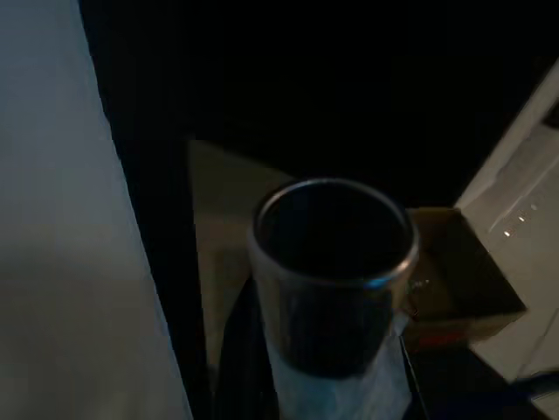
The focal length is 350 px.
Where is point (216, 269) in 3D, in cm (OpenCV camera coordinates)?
(-14.8, 13.9, 84.2)

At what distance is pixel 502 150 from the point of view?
0.823m

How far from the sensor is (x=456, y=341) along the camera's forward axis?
77.8cm

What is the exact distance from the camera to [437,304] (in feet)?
2.794

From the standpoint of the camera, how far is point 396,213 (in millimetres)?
66

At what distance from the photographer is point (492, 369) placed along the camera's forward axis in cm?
77.5

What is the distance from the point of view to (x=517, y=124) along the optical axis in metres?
0.775

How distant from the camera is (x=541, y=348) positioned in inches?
30.87

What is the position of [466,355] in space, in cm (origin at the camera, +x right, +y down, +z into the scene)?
(43.2, 32.9, 78.8)

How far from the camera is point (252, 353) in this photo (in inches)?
2.63

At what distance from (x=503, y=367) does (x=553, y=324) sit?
0.626 feet

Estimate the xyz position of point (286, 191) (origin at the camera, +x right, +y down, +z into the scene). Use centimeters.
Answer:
(0.2, -0.4, 6.7)

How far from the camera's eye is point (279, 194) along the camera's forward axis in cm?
6.6
